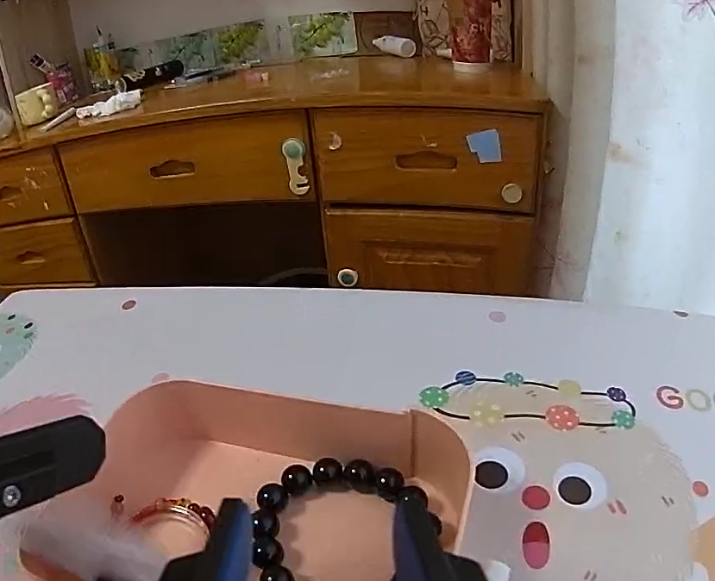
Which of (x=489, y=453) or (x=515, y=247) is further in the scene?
(x=515, y=247)

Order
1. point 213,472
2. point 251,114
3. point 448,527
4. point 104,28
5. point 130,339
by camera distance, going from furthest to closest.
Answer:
point 104,28
point 251,114
point 130,339
point 213,472
point 448,527

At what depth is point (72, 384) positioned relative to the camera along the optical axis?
333 millimetres

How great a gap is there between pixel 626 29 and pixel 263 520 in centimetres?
42.8

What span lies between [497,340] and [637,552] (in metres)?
0.171

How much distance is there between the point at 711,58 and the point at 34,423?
564 millimetres

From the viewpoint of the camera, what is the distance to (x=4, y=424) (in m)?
0.300

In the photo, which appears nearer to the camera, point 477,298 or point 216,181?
point 477,298

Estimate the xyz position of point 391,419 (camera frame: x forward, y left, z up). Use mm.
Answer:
(232, -15, -57)

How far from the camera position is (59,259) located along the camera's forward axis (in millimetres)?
992

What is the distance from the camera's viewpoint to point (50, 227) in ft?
3.113

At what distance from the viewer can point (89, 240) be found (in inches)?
38.03

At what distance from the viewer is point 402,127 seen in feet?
2.439

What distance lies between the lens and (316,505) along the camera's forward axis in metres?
0.240

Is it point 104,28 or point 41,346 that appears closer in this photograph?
point 41,346

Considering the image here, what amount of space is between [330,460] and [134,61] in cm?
138.1

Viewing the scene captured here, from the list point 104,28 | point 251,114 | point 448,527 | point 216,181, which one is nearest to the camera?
point 448,527

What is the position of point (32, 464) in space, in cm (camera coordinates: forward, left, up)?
(10.1, 7.6, -3.8)

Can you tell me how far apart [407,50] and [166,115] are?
55.0 cm

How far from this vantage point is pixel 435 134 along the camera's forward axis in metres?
0.740

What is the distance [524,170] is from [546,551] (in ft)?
2.059

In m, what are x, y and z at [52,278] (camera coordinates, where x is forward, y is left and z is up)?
(1.022, 0.664, 0.047)

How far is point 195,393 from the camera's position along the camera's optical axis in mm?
261
